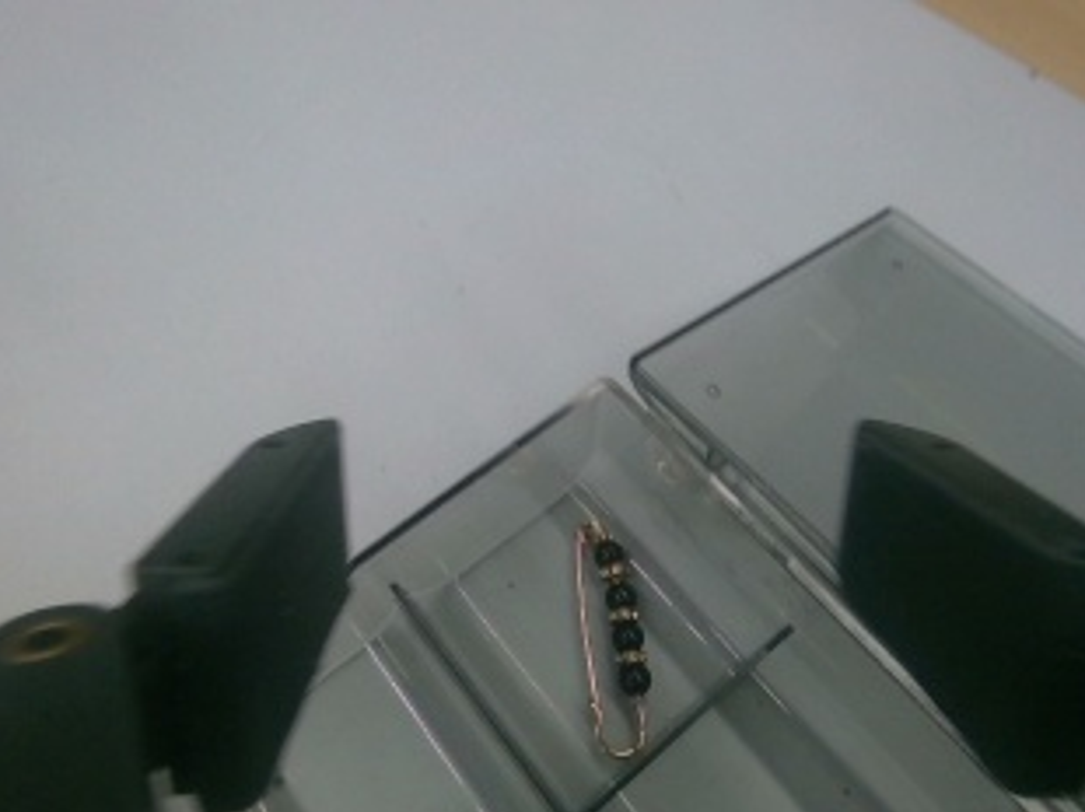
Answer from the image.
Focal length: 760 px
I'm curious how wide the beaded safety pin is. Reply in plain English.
roughly 1.5 cm
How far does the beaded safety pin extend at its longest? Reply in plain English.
5.5 cm.
